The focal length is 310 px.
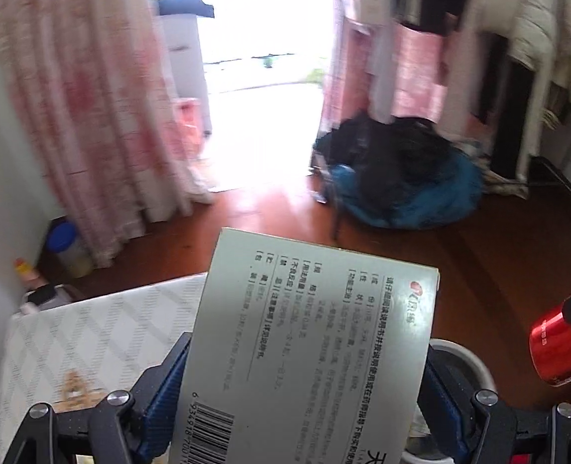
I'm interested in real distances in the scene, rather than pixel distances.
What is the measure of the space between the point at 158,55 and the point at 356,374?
1.008 metres

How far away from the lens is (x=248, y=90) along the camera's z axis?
7.219 ft

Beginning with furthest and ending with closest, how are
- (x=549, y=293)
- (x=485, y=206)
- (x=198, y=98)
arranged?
1. (x=198, y=98)
2. (x=485, y=206)
3. (x=549, y=293)

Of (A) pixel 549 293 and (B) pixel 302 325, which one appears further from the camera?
(A) pixel 549 293

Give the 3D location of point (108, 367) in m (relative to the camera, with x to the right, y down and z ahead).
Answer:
(-0.249, 0.182, 0.340)

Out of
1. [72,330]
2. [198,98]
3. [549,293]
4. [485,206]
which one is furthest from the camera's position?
[198,98]

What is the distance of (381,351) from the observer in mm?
81

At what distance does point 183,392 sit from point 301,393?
39 mm

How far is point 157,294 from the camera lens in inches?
16.68

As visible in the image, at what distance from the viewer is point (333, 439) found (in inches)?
2.88

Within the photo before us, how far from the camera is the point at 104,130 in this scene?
822mm

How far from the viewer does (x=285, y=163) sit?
142.5cm

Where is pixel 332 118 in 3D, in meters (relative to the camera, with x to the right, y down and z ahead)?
(0.172, -0.426, 1.073)

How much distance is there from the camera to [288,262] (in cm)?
9.6

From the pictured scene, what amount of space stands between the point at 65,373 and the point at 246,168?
120.1cm

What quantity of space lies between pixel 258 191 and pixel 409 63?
0.816 m

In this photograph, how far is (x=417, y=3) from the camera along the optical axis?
598mm

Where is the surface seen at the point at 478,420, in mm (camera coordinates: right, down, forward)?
(55, 53, 61)

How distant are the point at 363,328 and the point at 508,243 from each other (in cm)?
126.3

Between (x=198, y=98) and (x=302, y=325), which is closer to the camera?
(x=302, y=325)

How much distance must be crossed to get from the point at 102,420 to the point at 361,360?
7.6 cm

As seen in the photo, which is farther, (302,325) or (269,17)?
(269,17)

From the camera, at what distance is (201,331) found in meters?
0.093
